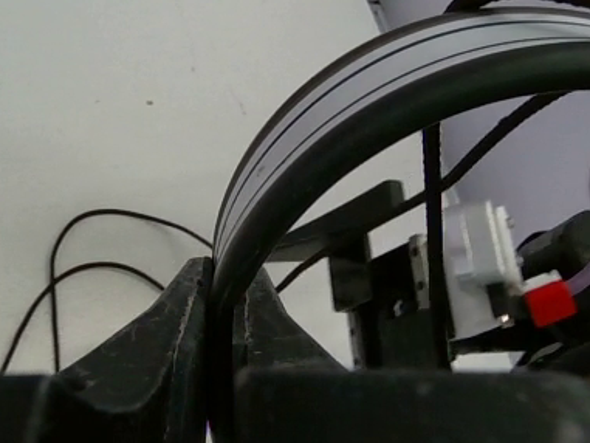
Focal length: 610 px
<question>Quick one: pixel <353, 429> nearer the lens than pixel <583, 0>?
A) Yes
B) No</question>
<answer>A) Yes</answer>
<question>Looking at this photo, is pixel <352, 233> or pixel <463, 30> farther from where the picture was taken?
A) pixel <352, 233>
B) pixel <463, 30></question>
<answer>A) pixel <352, 233></answer>
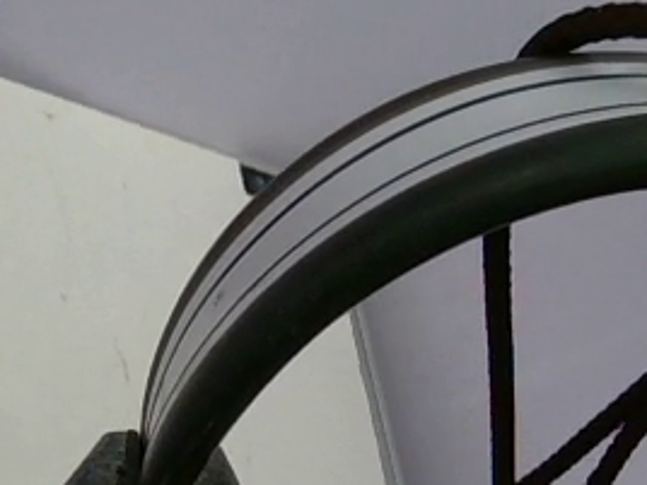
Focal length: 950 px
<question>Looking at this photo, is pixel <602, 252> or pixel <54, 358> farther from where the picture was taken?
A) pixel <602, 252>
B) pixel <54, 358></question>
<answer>A) pixel <602, 252></answer>
